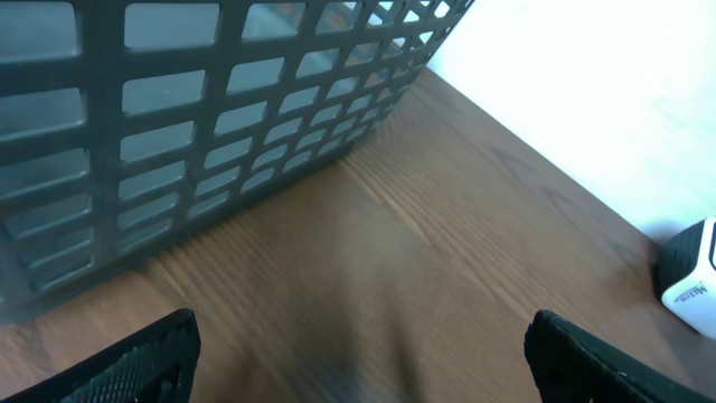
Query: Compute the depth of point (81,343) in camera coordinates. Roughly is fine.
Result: roughly 18 centimeters
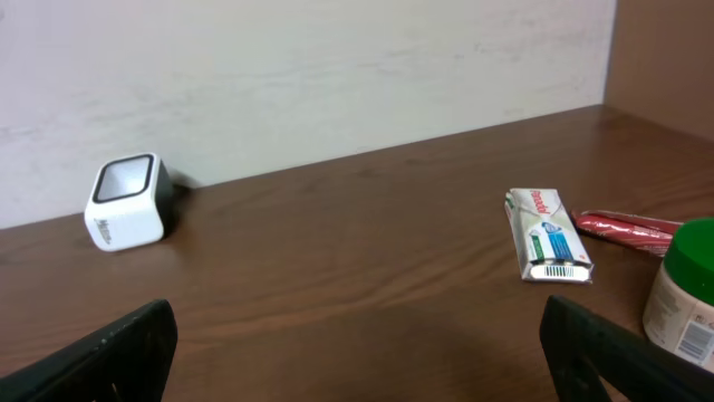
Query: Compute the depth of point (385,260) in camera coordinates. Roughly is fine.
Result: roughly 37 centimeters
